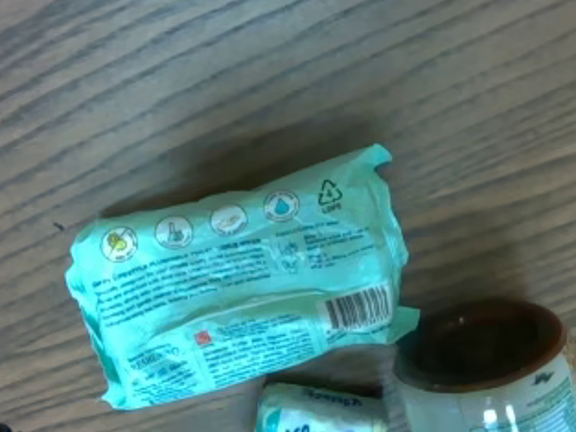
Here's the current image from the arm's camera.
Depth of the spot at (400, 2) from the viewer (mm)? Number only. 220
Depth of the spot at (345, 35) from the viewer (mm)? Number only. 223
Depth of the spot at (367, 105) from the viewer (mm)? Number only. 228
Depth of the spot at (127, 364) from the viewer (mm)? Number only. 220
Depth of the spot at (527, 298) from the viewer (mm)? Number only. 245
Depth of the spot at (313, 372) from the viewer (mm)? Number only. 252
